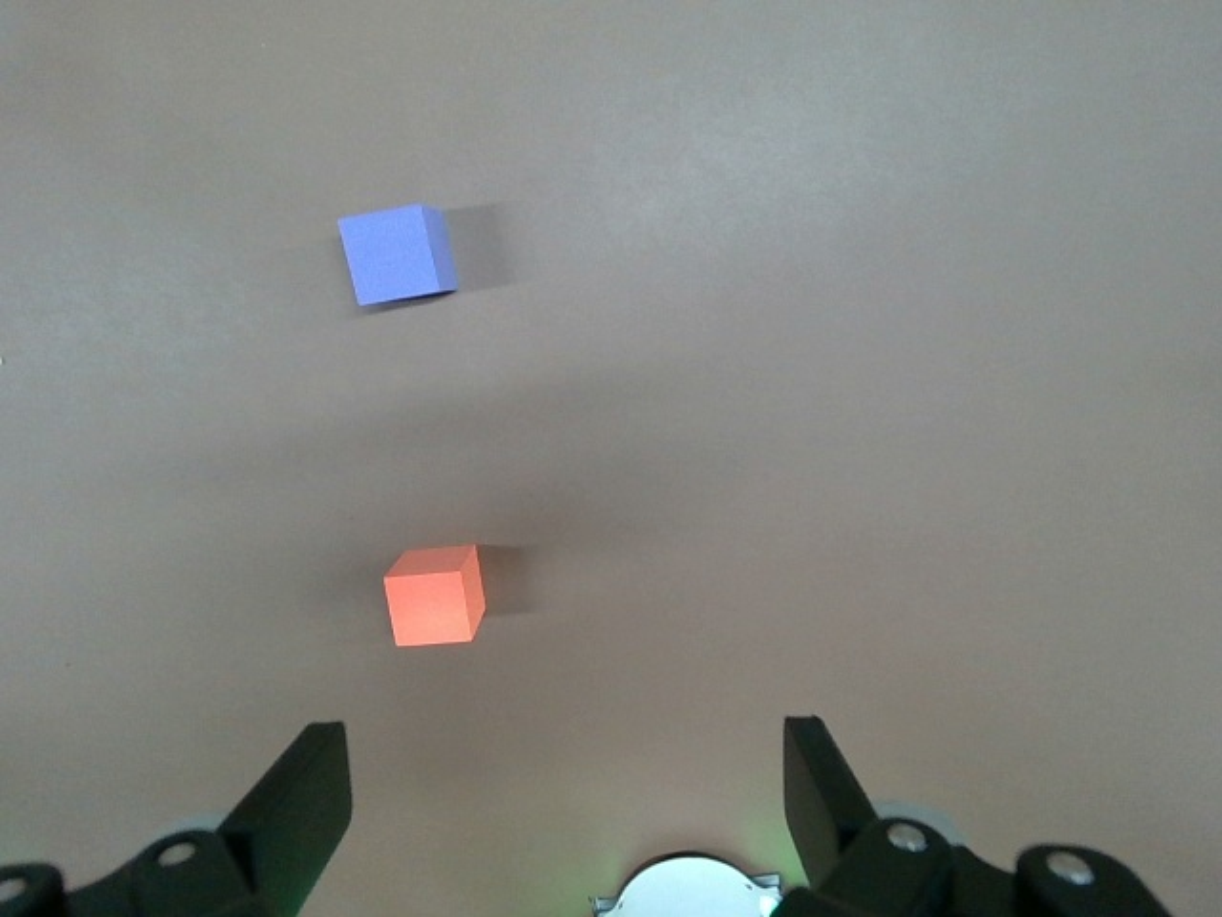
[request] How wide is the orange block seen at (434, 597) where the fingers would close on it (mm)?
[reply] 79
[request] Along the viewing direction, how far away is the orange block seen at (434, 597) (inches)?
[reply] 22.8
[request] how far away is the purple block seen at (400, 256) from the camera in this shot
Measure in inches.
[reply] 20.0
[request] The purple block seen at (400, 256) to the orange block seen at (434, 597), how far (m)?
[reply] 0.257
